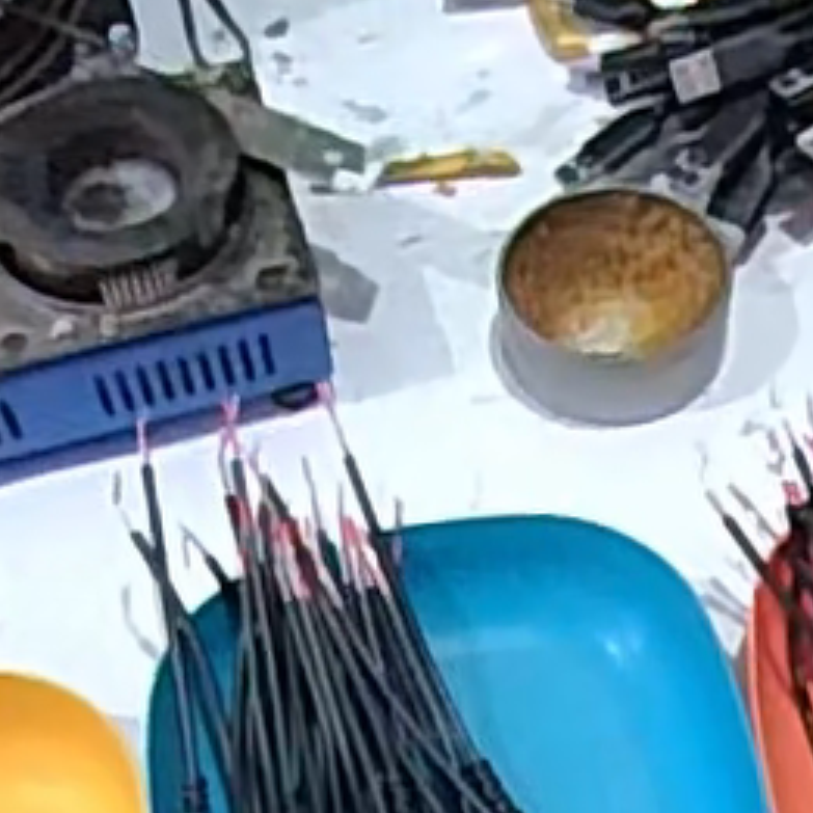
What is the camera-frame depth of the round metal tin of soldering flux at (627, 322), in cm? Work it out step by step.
Edge pixels: (494, 313), (730, 313)
Actual span across the line of sight ≈ 6.6 cm
Span in the image = 730 − 494 = 236 px
Focal length ≈ 1830 px
Depth = focal length × actual span ÷ span in the image = 1830 × 6.6 ÷ 236 = 51.2 cm
